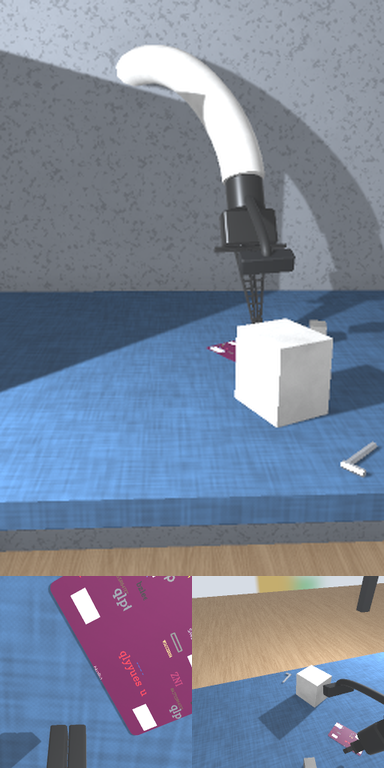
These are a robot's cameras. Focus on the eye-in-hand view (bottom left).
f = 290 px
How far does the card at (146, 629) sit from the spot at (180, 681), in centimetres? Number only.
3.0

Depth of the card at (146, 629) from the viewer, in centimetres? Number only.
12.8

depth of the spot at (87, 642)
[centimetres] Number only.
13.1

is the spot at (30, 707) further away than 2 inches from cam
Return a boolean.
true

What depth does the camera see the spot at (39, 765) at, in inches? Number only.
6.3

